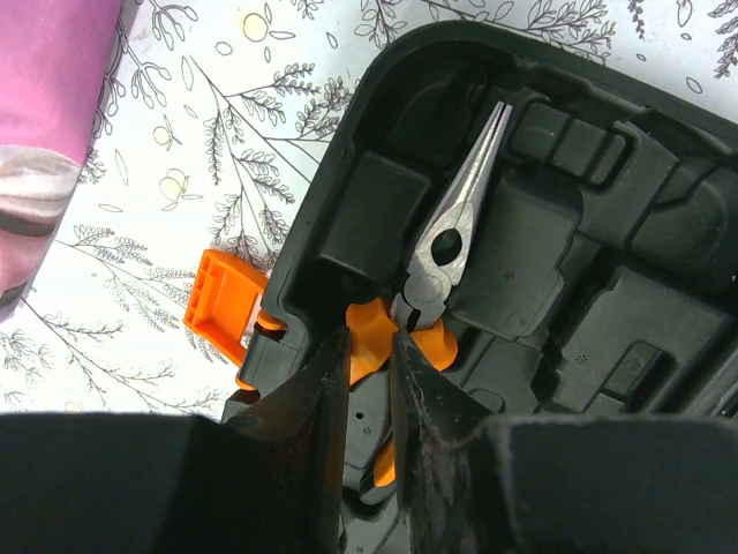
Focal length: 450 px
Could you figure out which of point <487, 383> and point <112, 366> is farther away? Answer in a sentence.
The more distant is point <112, 366>.
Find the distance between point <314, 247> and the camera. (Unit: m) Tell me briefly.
Estimated at 0.150 m.
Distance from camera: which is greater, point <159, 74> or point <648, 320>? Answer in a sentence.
Point <159, 74> lies farther out.
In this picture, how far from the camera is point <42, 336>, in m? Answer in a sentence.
That's 0.213 m.
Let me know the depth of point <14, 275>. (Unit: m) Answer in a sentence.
Its depth is about 0.186 m.
